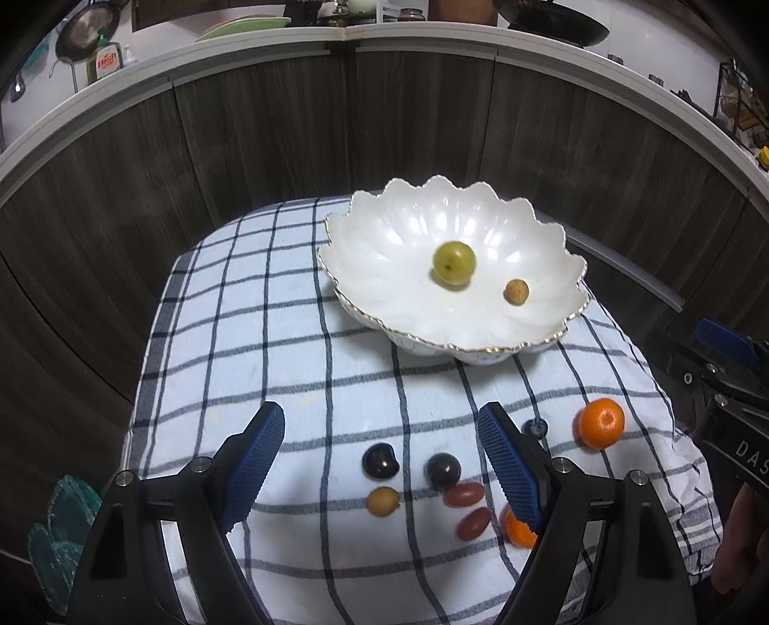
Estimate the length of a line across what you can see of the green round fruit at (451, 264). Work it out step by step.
Real span: about 4.5 cm
Edge pixels: (433, 258), (474, 272)
Span in the image = sqrt((474 - 433)^2 + (272 - 258)^2) = 43 px
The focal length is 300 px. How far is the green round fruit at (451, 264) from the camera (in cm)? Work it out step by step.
Distance = focal length * real span / span in the image = 300 * 4.5 / 43 = 31.4 cm
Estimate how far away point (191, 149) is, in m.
0.38
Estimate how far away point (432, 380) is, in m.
0.26
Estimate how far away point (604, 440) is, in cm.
18.2
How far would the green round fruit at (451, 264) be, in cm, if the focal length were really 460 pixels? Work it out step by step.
Distance = focal length * real span / span in the image = 460 * 4.5 / 43 = 48.1 cm
